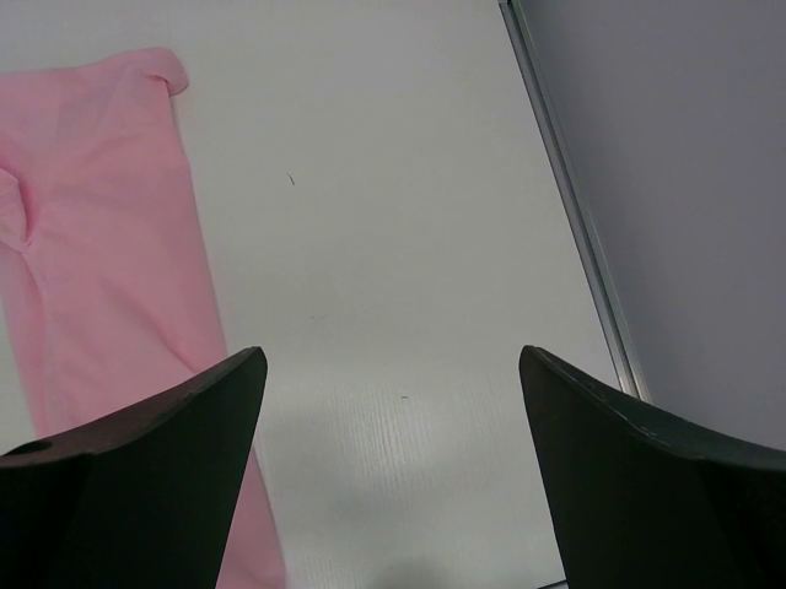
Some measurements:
Measured against the claw, the pink cloth at (107, 287) lies left.
Ignoring sideways offset, the pink cloth at (107, 287) is ahead of the fingertips along the tool axis by 19 cm.
